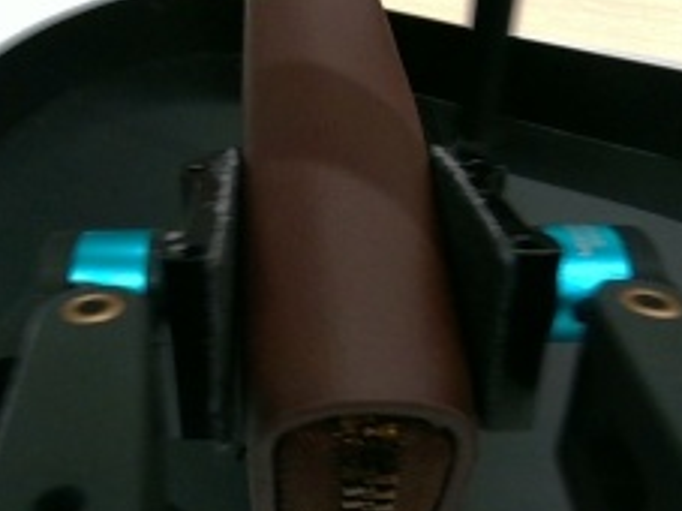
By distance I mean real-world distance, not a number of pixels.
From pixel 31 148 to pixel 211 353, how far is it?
169 millimetres

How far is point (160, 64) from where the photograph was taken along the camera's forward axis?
22.9 centimetres

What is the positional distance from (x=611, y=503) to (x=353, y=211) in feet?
0.156

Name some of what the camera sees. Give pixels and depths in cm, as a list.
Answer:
- black post (500, 1): 16.3 cm
- brown zippered leather pouch (344, 226): 9.2 cm

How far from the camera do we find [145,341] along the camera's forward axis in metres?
0.068

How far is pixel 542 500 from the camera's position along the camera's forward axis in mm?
144

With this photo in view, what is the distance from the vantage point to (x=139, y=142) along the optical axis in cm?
21.5

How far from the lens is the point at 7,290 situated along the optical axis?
18.4 cm

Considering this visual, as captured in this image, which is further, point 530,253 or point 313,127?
point 313,127

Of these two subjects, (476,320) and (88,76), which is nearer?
(476,320)

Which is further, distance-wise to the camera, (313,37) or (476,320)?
(313,37)

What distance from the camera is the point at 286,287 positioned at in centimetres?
8.8

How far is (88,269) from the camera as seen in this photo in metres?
0.082

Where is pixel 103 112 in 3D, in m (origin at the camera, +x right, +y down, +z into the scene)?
(-0.084, -0.051, 0.224)

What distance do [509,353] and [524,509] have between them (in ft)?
0.250

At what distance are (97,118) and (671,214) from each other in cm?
18.2

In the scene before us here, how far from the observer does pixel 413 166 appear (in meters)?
0.105

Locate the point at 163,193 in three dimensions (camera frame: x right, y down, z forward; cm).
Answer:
(-5.6, -1.9, 20.1)
